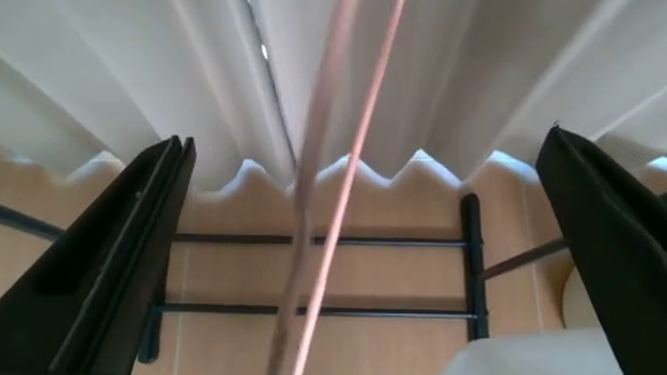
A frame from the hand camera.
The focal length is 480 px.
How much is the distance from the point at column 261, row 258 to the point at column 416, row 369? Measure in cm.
I'd say 44.3 cm.
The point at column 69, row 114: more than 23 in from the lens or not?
Yes
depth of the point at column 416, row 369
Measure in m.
Its depth is about 1.099 m.
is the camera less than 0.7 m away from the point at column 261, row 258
No
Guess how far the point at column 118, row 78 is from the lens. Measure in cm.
Its depth is about 72.6 cm.
